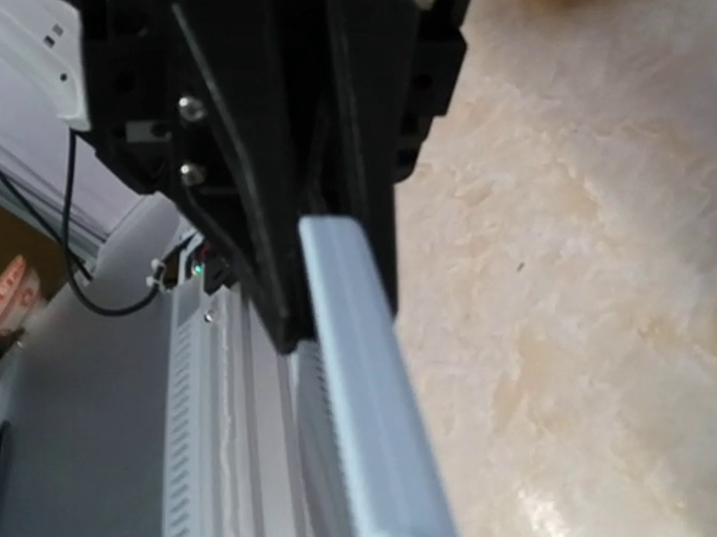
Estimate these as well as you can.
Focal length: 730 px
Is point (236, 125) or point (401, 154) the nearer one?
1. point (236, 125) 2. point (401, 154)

1. point (236, 125)

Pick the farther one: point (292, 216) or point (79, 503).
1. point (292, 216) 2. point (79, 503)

2. point (79, 503)

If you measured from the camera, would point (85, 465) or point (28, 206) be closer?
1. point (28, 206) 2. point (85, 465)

2. point (85, 465)

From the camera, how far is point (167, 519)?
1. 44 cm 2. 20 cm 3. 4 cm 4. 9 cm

1. 44 cm

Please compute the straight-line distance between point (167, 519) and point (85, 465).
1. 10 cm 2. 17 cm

2. 17 cm

